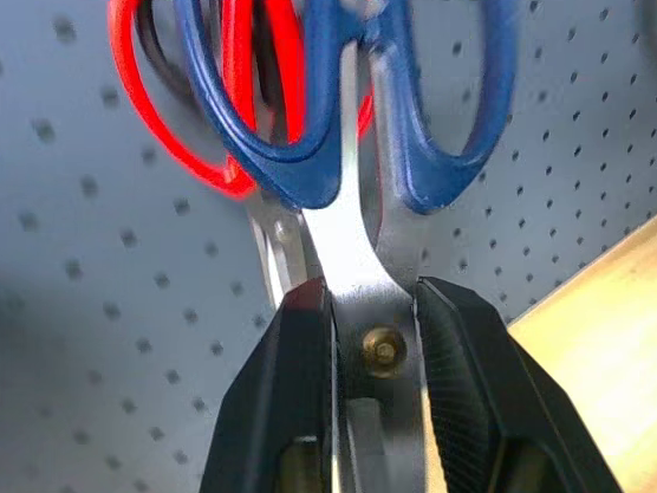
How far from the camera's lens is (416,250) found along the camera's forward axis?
0.098 metres

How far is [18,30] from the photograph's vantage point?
0.468 feet

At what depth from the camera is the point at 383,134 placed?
0.099 meters

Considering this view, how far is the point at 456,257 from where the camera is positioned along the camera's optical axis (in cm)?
26.0

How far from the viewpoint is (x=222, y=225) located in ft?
0.647

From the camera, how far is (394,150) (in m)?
0.098

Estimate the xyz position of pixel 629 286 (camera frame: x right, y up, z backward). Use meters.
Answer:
(0.202, -0.027, -0.307)

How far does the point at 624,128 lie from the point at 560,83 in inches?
2.85

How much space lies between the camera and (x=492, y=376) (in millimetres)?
67

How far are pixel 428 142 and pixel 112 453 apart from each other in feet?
0.718

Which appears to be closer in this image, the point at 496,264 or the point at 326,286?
the point at 326,286

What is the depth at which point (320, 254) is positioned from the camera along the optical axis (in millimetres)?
94

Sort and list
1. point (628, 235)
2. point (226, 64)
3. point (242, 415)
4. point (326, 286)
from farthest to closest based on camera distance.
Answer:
point (628, 235), point (226, 64), point (326, 286), point (242, 415)

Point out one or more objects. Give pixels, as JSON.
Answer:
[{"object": "blue-handled scissors", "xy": [360, 141]}]

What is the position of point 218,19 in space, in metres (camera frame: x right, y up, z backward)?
(-0.034, 0.070, -0.144)

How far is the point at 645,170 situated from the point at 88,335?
345mm

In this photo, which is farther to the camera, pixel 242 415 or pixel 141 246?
pixel 141 246
